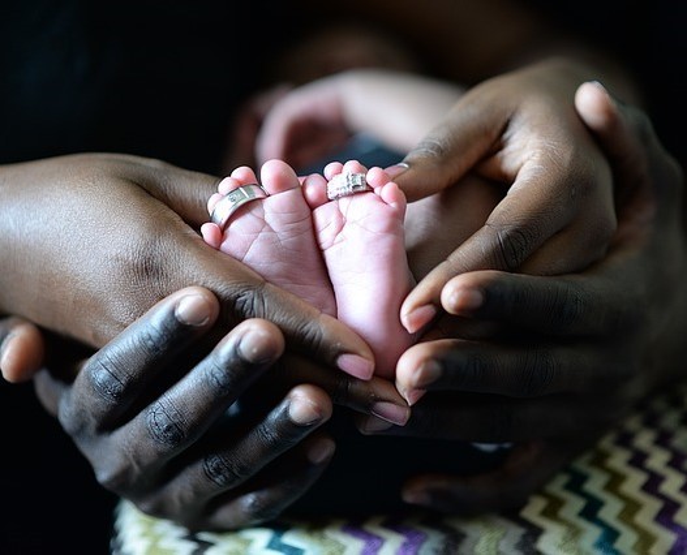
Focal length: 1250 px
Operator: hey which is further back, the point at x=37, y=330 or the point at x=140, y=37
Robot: The point at x=140, y=37.
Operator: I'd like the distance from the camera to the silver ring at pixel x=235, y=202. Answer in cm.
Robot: About 41.9 centimetres.
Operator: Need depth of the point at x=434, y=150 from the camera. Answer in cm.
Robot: About 45.3 centimetres.
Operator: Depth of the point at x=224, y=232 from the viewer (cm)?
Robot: About 42.2 centimetres.
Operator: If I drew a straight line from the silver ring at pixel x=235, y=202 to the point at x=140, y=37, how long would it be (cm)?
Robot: About 20.7 centimetres.
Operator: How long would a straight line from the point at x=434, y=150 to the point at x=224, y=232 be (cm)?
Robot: About 8.5 centimetres.
